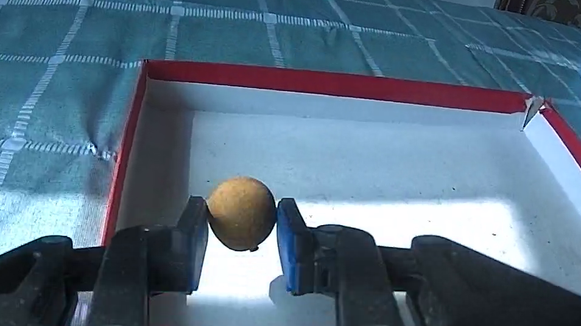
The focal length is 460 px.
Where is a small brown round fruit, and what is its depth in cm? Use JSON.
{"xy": [242, 204], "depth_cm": 14.0}
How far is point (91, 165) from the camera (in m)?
0.24
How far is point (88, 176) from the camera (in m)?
0.24
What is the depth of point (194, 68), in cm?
28.7
